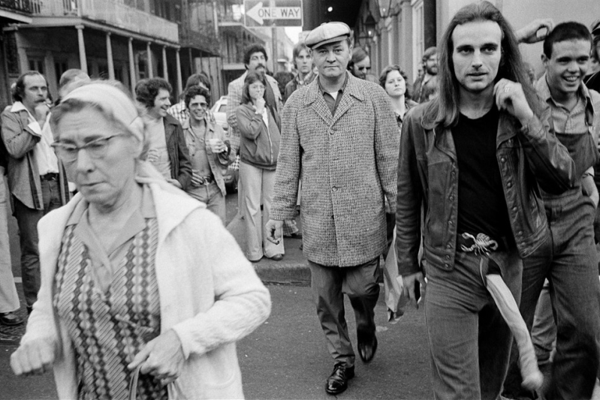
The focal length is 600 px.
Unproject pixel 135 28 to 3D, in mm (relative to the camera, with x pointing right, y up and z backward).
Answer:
(-9122, 9540, -33496)

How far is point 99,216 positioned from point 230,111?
4.86m

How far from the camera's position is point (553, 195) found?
3168 millimetres

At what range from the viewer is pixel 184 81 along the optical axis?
46.9 metres

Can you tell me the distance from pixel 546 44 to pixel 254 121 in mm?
3551

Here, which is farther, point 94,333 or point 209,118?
point 209,118

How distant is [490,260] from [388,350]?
2.10m

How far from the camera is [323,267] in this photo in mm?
4000

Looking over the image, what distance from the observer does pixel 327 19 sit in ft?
116

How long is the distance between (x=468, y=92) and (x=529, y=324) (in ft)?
4.71

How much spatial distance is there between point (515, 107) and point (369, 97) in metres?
1.51

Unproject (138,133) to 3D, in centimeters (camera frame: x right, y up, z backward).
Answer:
(-53, 22, -200)

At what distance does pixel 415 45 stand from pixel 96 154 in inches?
507

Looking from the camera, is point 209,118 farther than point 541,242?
Yes

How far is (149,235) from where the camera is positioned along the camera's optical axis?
1906mm

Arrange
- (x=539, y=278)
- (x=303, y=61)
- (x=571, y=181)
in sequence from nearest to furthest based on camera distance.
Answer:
(x=571, y=181) → (x=539, y=278) → (x=303, y=61)

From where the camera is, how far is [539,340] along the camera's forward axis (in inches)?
156

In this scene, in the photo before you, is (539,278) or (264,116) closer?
(539,278)

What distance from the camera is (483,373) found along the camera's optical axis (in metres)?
2.96

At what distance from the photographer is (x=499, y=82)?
2568 millimetres

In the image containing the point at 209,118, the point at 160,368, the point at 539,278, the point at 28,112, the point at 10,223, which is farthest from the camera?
the point at 10,223

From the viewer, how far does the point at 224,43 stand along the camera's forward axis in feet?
209

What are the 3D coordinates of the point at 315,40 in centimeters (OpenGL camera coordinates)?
(10, 103, -392)
